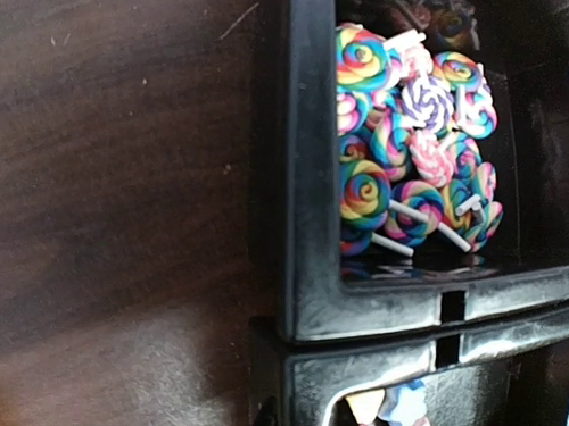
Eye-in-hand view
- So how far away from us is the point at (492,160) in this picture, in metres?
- The point at (492,160) sits 0.178m from the camera.
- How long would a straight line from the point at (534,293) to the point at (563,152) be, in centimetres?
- Between the point at (534,293) and the point at (563,152), the distance is 11.7cm.
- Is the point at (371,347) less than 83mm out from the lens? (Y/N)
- Y.
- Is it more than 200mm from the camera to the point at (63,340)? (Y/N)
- N.
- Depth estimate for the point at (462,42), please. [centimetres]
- The camera sees the point at (462,42) at a depth of 15.5cm.
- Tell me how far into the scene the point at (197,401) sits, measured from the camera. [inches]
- In camera coordinates, the point at (197,401) has a depth of 6.0in.
